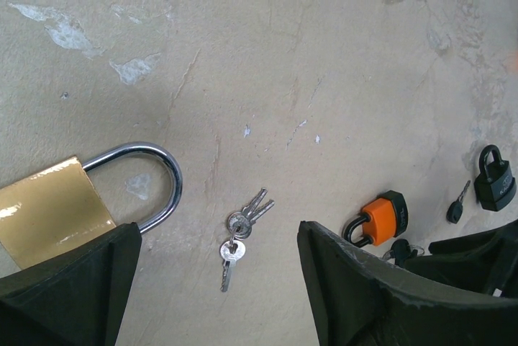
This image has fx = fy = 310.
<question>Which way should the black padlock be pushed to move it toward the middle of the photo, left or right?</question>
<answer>Left</answer>
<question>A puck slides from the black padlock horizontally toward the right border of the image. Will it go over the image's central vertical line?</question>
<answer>No</answer>
